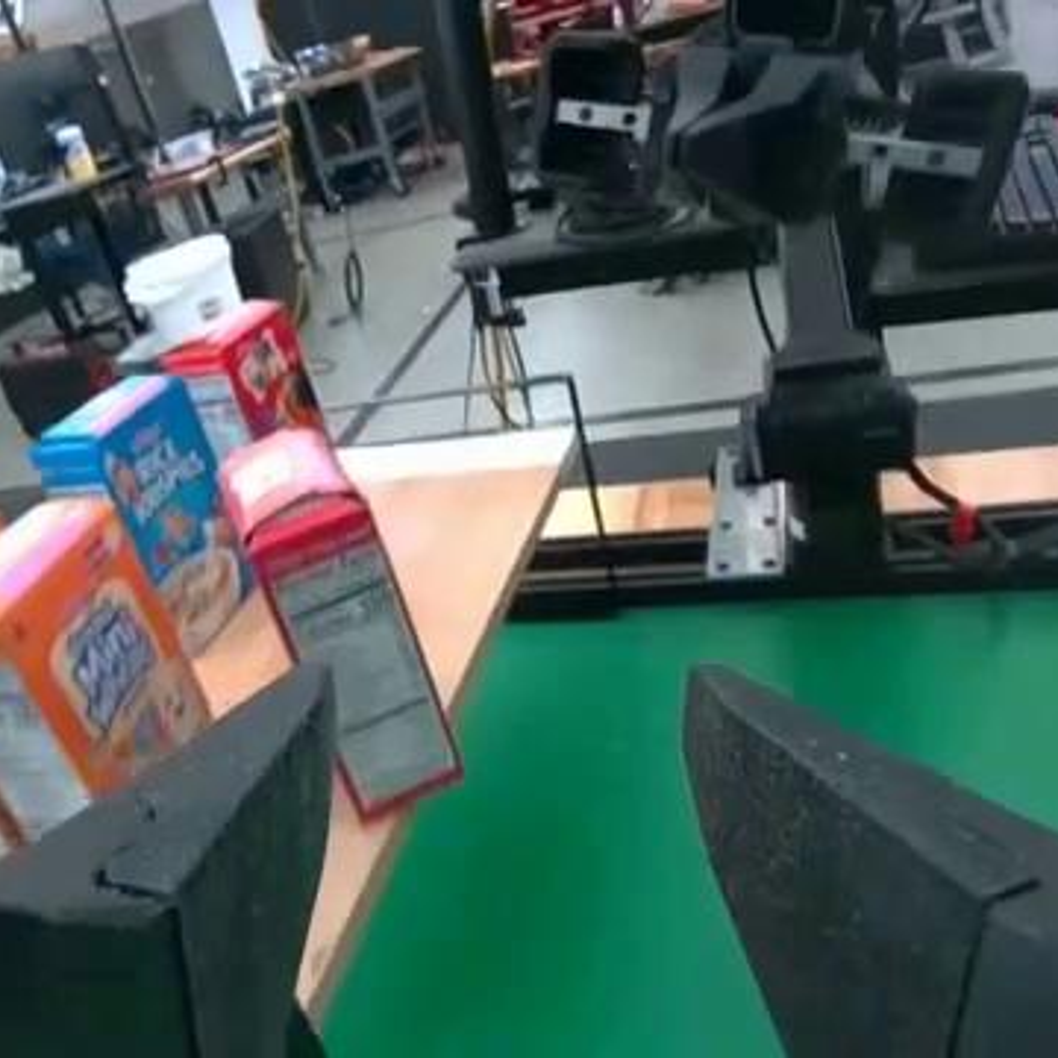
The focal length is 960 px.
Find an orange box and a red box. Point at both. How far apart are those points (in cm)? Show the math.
Orange box: at (42, 633), depth ≈ 30.4 cm
Red box: at (295, 504), depth ≈ 28.9 cm
Difference across the image ≈ 9.3 cm
Depth difference = 30.4 - 28.9 = 1.5 cm
Straight-line distance = √(difference across the image² + depth difference²) = √(9.3² + 1.5²) = 9.4 cm
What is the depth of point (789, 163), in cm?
34.1
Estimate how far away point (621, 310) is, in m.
3.694
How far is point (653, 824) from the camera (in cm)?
49.7
